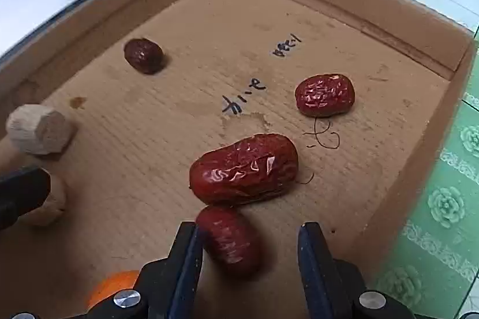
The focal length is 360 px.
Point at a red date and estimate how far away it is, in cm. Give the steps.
Pixel: (257, 168)
Endpoints: (189, 183), (298, 158)
Apparent size = √((298 − 189)² + (183 − 158)²) = 112 px
Actual size ≈ 4.4 cm
Depth = focal length × actual size ÷ apparent size = 360 × 4.4 ÷ 112 = 14.1 cm
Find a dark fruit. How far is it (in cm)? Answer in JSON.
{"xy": [145, 56], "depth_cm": 19.0}
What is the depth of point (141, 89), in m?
0.193
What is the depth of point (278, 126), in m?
0.174
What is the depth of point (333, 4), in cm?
21.5
